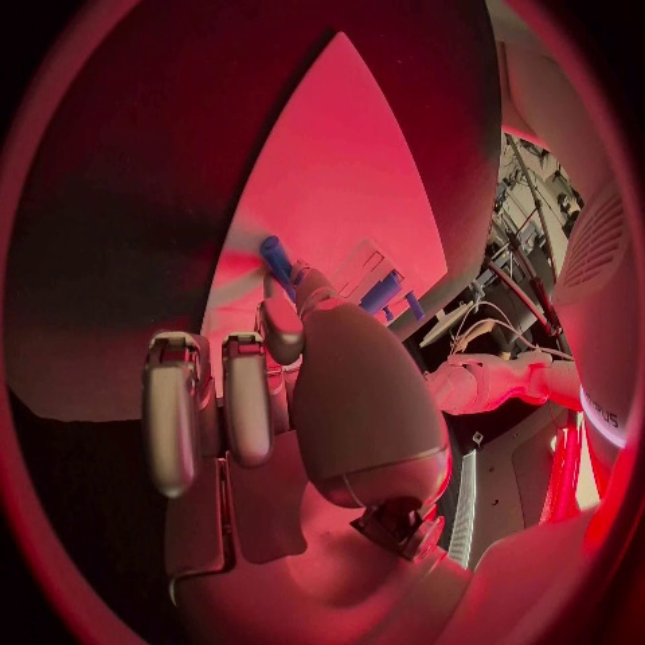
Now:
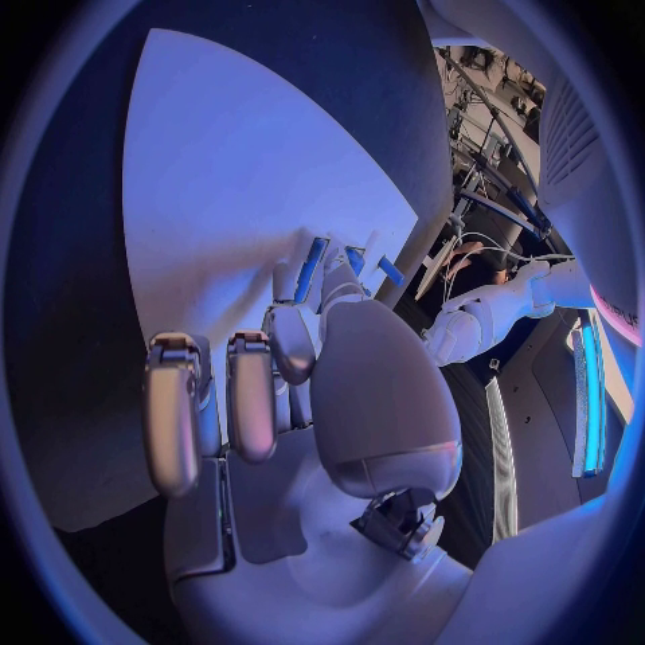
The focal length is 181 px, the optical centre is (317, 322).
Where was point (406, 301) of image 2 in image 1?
[410, 345]
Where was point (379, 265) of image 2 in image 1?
[406, 297]
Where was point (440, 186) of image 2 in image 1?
[472, 251]
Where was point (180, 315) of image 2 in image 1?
[256, 258]
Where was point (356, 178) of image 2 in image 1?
[415, 218]
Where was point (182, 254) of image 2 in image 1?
[283, 210]
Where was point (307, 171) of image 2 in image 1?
[386, 198]
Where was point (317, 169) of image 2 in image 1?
[393, 200]
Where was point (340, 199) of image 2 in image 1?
[399, 230]
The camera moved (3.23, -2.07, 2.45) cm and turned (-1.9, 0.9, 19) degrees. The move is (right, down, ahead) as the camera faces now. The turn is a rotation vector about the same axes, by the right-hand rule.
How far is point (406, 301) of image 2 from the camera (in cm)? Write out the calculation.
Same point in image 1: (410, 345)
Lens distortion: too large to triangulate
Depth ≈ 216.6 cm
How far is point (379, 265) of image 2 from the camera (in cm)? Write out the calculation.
Same point in image 1: (406, 297)
Lens distortion: too large to triangulate
Depth ≈ 26.8 cm
